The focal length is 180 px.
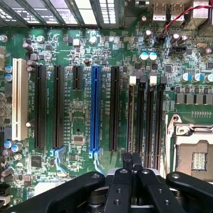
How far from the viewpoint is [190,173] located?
18.5 centimetres

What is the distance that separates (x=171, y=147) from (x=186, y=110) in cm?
4.3

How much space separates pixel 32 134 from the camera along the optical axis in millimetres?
200

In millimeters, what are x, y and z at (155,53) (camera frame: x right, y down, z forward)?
(51, -55, 179)

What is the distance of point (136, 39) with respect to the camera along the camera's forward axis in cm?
18.9

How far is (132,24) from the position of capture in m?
0.19

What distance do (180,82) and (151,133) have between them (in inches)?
2.54

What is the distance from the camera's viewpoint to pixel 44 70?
19.2cm

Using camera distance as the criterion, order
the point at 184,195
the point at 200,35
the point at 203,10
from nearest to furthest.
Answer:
1. the point at 184,195
2. the point at 203,10
3. the point at 200,35

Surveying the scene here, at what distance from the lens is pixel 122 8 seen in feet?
0.50

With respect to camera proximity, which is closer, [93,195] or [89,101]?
[93,195]

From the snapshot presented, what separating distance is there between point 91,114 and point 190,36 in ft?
0.45

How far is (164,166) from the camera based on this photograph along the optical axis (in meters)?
0.19

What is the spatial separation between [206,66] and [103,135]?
136mm

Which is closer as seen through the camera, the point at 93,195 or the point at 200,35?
the point at 93,195

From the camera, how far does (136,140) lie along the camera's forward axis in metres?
0.19

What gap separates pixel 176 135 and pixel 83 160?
0.350ft

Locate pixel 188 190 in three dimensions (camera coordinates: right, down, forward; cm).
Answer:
(4.4, 4.6, 9.2)

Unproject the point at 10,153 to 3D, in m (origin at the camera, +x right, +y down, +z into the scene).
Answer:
(-0.105, 0.052, 0.197)

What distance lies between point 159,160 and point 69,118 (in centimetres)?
11.1

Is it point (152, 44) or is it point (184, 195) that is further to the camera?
point (152, 44)

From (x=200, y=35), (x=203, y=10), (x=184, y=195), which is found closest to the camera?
(x=184, y=195)

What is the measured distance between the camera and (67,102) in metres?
0.20
